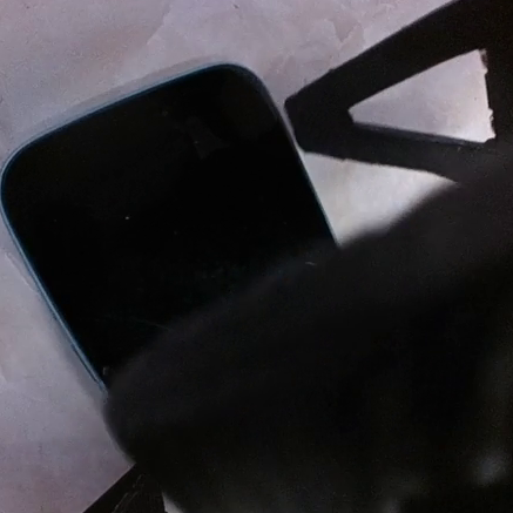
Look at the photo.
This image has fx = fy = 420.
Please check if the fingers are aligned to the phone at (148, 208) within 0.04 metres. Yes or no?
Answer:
no
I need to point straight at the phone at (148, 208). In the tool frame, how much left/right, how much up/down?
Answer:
left: 0.037 metres, then up: 0.060 metres
